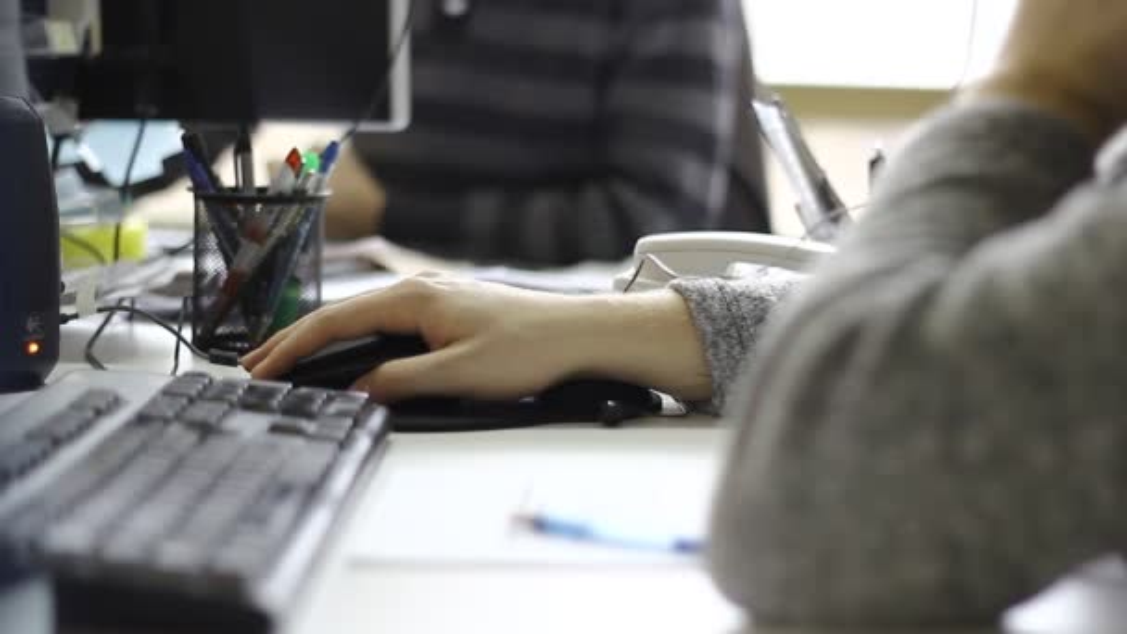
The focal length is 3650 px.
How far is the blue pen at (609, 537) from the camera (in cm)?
186.9
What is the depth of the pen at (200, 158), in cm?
222.5
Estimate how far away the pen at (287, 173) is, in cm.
223.9
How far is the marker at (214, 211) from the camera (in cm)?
222.1
